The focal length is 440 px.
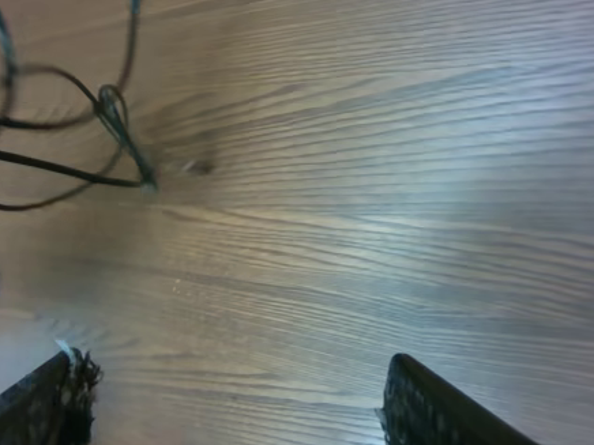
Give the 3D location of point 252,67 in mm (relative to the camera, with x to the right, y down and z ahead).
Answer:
(-44, -153, 428)

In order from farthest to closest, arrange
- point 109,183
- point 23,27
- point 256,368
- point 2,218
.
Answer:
point 2,218, point 23,27, point 109,183, point 256,368

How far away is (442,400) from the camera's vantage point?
0.248 ft

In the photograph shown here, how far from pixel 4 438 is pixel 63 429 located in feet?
0.051

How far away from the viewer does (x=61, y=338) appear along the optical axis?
22.21 inches

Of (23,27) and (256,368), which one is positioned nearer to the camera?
(256,368)

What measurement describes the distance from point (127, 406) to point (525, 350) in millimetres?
437

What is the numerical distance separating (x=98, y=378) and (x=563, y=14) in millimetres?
602

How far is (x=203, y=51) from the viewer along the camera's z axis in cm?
44.7

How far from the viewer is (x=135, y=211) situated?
1.634ft

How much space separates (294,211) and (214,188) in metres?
0.093

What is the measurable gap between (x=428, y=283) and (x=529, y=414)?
122 millimetres

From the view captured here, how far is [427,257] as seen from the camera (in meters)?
0.384

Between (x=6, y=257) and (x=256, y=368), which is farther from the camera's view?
(x=6, y=257)

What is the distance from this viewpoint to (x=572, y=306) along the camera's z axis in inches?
13.75

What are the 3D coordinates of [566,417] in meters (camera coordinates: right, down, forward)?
(0.200, 0.146, 0.357)

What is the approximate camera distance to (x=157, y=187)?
1.584 ft

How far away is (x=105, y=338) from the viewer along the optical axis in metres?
0.533

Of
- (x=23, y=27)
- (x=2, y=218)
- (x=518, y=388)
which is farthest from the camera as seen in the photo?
(x=2, y=218)

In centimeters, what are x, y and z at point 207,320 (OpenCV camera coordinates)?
(-9.7, 10.6, 47.2)

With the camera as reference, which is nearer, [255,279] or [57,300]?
[255,279]

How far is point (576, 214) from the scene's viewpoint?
34.3 centimetres

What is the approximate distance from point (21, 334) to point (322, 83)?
0.545 meters
